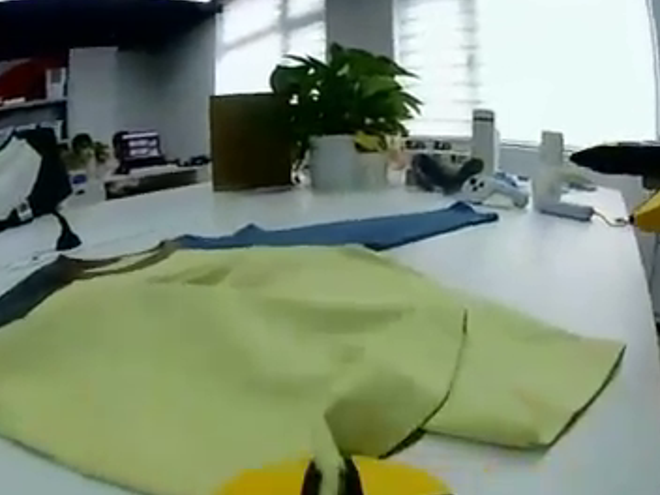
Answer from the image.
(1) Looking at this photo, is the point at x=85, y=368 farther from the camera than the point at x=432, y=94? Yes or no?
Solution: no
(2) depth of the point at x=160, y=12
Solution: 13.1 ft
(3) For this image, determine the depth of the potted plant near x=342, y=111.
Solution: 2.9 ft
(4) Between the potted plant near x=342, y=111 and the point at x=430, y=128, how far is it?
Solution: 5.9 ft
